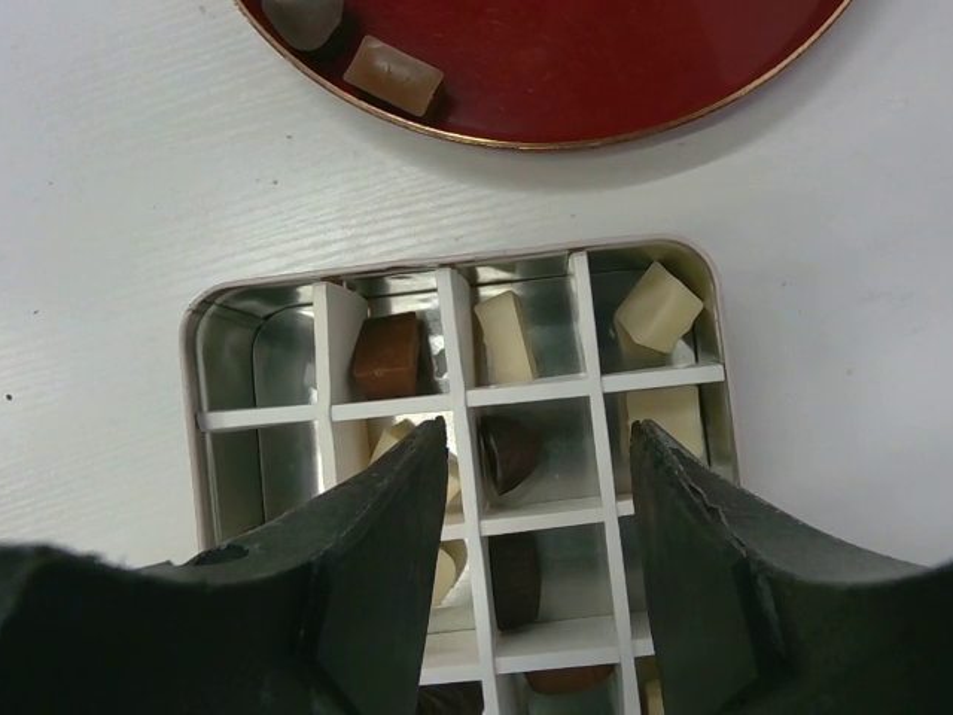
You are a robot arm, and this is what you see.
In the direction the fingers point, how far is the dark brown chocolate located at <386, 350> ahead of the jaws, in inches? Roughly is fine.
3 in

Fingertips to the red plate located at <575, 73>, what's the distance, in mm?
182 mm

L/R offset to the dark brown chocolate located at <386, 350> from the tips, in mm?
left: 56 mm

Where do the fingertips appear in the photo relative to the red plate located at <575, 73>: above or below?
below

